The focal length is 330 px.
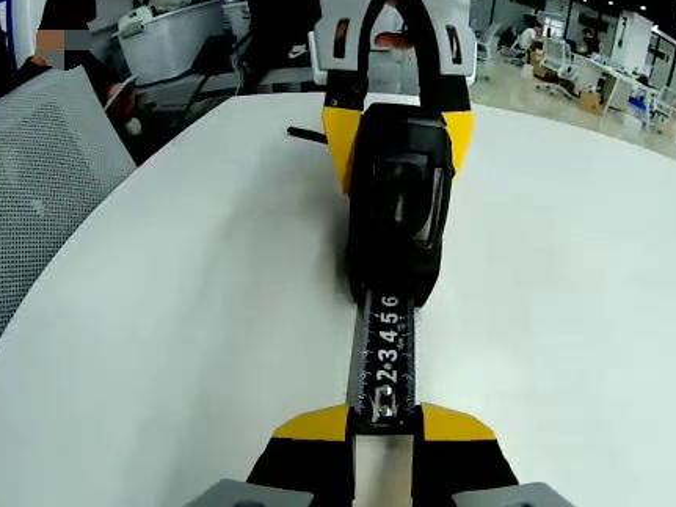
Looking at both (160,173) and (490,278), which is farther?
(160,173)

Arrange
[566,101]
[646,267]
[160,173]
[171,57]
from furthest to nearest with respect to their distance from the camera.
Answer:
[566,101], [171,57], [160,173], [646,267]

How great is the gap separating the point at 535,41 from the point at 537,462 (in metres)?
5.904

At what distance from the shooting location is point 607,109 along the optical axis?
9.950 feet

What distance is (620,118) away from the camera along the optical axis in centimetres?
288.1

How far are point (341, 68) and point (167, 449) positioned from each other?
20.6cm

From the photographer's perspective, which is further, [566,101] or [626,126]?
[566,101]

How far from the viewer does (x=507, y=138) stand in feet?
1.080

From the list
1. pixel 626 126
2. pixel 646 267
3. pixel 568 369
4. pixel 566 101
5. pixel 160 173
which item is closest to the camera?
pixel 568 369

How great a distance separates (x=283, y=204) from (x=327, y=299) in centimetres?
9.3

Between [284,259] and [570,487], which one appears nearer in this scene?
[570,487]

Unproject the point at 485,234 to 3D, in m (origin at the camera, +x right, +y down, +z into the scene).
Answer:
(0.098, -0.012, 0.206)

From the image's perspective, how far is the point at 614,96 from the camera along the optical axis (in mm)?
2868

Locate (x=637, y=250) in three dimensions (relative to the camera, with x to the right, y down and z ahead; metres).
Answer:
(0.241, 0.000, 0.188)

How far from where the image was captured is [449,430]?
0.267 ft

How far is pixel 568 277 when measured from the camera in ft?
0.571

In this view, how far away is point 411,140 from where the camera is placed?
13.1 centimetres

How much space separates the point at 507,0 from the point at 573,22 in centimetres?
121.0

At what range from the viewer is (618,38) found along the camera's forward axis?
2994 millimetres

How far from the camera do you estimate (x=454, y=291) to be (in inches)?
6.81

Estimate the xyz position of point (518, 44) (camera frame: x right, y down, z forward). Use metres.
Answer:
(2.811, -3.426, 4.009)

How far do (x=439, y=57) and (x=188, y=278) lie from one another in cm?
19.8

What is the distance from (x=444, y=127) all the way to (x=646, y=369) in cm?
17.8
